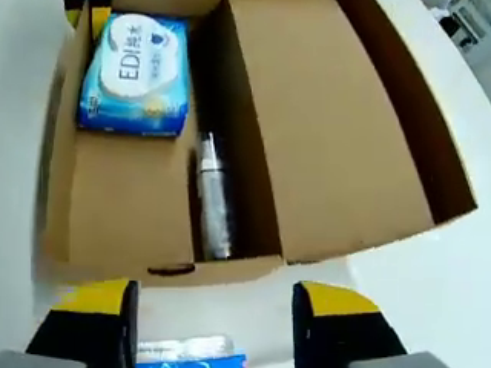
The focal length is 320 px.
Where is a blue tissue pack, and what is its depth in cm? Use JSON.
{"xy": [135, 86], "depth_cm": 28.1}
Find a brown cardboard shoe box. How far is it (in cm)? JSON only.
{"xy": [319, 106], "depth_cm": 26.3}
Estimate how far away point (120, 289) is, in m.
0.099
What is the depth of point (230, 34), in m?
0.318
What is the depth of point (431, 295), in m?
0.307
